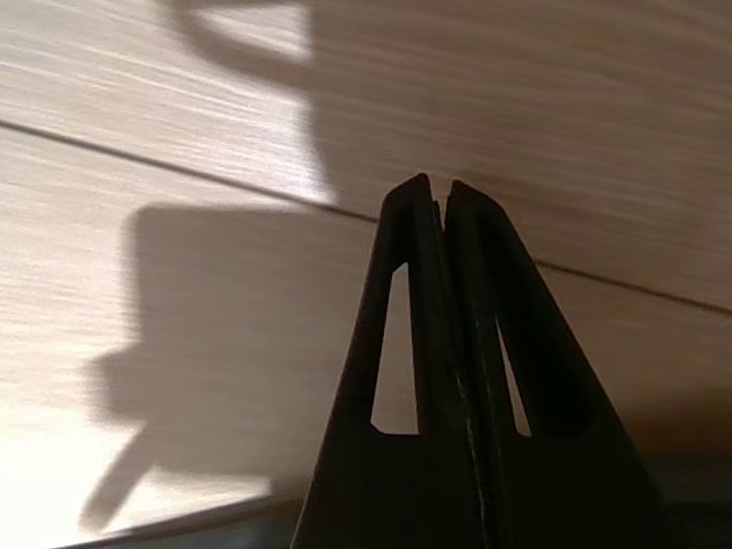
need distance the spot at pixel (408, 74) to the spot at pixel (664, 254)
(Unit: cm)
5.7
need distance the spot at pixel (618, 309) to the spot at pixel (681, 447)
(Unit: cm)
3.3
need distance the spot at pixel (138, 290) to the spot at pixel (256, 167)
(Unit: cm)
3.1
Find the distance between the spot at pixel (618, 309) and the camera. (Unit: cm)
14.1
